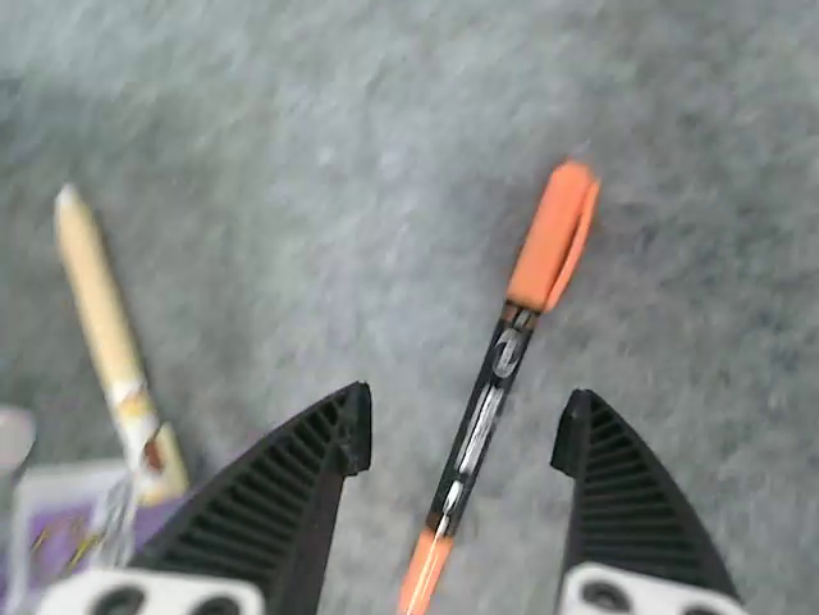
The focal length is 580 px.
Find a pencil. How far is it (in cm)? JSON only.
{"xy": [109, 332], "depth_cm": 19.8}
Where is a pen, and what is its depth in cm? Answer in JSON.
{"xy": [504, 372], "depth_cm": 18.1}
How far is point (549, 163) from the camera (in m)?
0.183
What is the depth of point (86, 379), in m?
0.207
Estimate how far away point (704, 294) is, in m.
0.174
